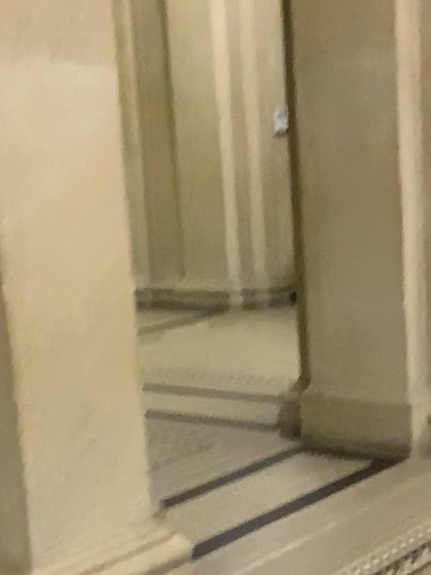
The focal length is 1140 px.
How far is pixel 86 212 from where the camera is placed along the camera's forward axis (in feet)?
11.1

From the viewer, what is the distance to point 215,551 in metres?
4.19

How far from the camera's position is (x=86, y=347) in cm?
346

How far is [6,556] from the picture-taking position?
3316mm

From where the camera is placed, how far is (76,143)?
3339 millimetres
